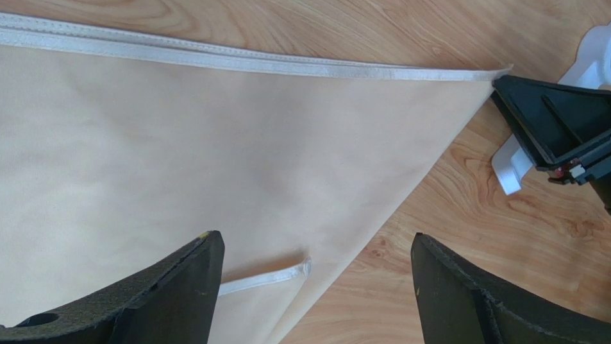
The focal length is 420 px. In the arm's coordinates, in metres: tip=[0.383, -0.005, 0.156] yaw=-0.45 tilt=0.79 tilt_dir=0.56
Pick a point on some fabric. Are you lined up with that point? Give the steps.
Fabric: pixel (86, 157)
Going straight down, the gripper lands at: (214, 173)
Error right in the image ≈ -0.073 m
Error up in the image ≈ 0.015 m
Image right, in the arm's axes = (cos(yaw), sin(yaw)) = (cos(-0.45), sin(-0.45)) = (0.900, -0.435)
Image up, in the arm's axes = (-sin(yaw), cos(yaw)) = (0.435, 0.900)
Move = error right · image right + error up · image up = -0.073 · (0.900, -0.435) + 0.015 · (0.435, 0.900) = (-0.059, 0.045) m
Target = tip + move = (0.383, -0.005) + (-0.059, 0.045) = (0.324, 0.040) m
Distance to move = √((-0.059)² + 0.045²) = 0.074 m
Lined up (within 0.02 m)? 0.074 ≥ 0.02, so no
